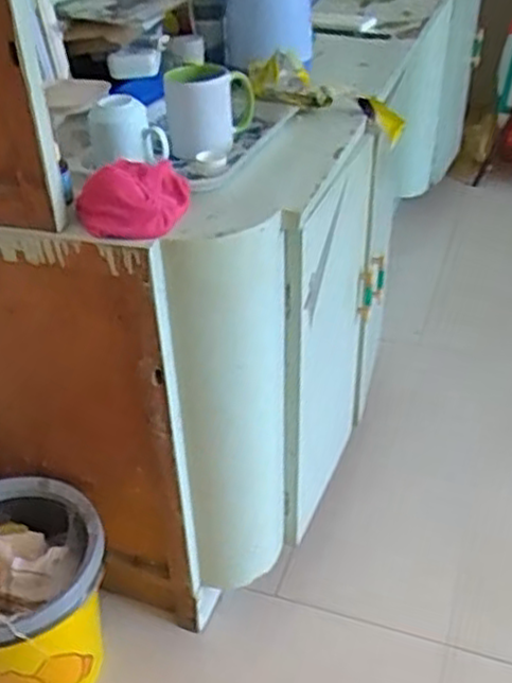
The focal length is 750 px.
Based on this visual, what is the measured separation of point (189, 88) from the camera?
93.9 cm

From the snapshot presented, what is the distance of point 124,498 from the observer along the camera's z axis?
3.465 ft

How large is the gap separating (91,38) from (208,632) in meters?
0.904

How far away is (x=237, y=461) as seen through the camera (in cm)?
100.2

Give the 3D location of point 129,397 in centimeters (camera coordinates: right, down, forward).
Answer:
(-15.9, 7.1, 92.0)

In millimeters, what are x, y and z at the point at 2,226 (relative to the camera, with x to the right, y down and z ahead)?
(-282, -126, 822)

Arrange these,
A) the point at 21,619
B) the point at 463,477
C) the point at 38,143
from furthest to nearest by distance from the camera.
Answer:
the point at 463,477
the point at 21,619
the point at 38,143

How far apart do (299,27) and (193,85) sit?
1.049ft

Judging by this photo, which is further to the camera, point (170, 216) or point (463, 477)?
point (463, 477)

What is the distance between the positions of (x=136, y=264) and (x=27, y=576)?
0.490 m

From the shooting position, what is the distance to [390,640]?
3.776 feet

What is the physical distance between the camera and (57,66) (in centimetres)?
105.6

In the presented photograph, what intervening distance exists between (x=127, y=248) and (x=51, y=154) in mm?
123

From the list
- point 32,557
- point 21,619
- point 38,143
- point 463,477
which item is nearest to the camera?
point 38,143

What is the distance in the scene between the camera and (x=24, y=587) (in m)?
0.989

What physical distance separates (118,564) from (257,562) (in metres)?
0.221

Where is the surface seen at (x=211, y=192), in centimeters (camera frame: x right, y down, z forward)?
(-5.3, -16.7, 85.9)

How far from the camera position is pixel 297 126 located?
1.054 meters

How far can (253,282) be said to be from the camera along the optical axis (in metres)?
0.866

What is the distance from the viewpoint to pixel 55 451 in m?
1.038

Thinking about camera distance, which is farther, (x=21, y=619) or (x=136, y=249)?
(x=21, y=619)

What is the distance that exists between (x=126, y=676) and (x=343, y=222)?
0.737m
